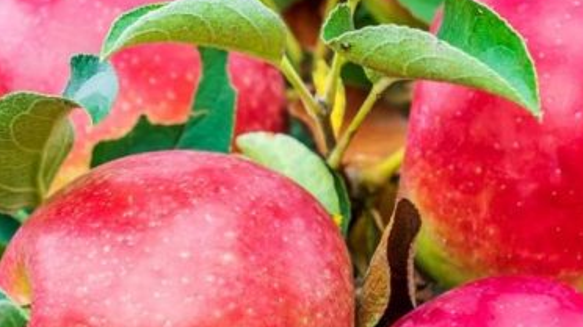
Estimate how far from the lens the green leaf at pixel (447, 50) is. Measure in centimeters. About 50.0 centimetres from the camera.
